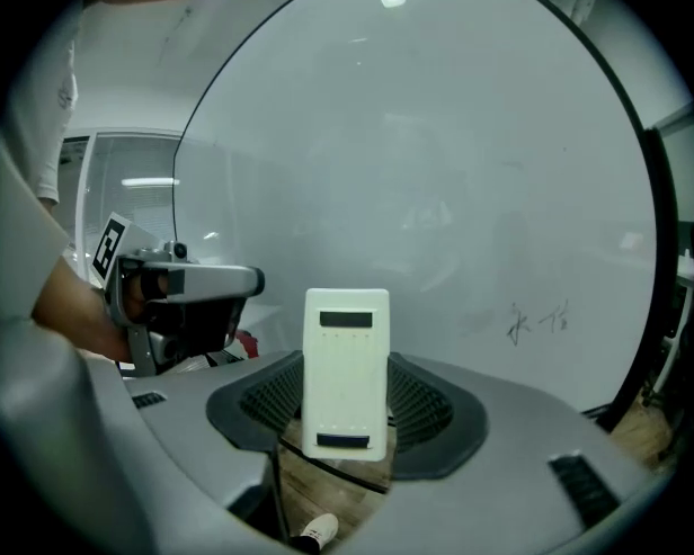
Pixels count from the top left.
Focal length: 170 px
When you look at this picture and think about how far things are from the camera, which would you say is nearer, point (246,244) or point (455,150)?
point (455,150)
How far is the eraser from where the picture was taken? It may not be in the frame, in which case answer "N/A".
10.4cm
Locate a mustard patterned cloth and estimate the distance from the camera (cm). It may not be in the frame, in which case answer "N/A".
N/A
